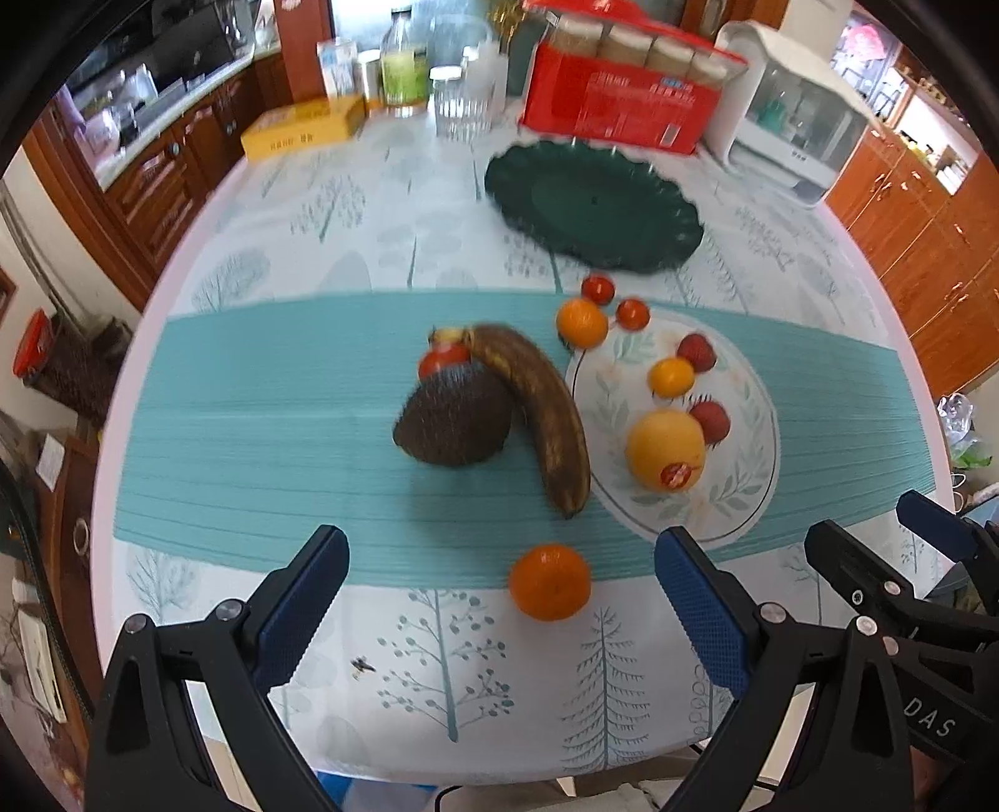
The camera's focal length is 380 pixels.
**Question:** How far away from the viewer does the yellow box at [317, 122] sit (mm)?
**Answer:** 377

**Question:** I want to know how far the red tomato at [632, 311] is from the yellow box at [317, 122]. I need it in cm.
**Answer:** 50.7

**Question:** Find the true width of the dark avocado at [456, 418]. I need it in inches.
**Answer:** 2.3

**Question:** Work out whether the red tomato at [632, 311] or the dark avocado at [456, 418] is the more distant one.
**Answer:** red tomato

